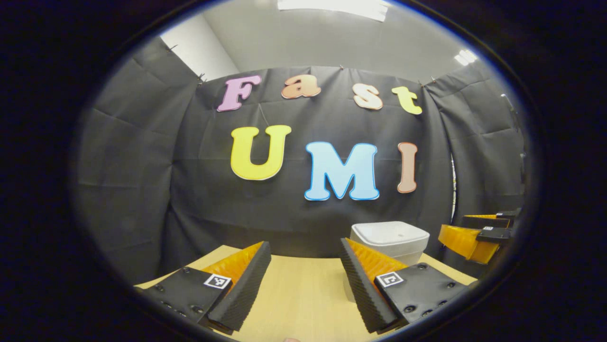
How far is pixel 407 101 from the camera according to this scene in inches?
32.21

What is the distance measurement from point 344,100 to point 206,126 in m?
0.916

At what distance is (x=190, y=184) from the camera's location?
0.776m

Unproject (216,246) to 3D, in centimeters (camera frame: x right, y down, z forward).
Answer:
(-53.3, 50.4, 74.3)

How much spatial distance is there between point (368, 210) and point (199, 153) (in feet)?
3.545

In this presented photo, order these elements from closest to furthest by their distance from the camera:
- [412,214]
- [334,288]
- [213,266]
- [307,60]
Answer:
[213,266], [334,288], [412,214], [307,60]

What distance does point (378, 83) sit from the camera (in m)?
0.844

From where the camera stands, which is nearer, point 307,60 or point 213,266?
point 213,266

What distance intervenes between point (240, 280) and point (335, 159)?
0.758m

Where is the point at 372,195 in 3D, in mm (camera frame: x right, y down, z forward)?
(381, 122, 740)

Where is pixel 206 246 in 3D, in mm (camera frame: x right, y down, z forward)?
(-609, 522, 740)

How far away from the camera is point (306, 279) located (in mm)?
509

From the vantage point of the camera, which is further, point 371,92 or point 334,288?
point 371,92

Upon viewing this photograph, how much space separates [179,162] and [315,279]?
1113 millimetres

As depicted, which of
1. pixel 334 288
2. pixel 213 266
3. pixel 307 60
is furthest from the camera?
pixel 307 60

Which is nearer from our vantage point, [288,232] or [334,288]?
[334,288]

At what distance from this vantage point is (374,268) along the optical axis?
0.265ft

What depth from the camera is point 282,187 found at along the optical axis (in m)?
0.776

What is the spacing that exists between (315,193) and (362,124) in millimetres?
535

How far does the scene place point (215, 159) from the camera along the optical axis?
0.792m

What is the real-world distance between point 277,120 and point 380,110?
26.23 inches

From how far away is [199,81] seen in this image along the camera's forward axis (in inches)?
35.46

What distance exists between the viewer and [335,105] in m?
0.815
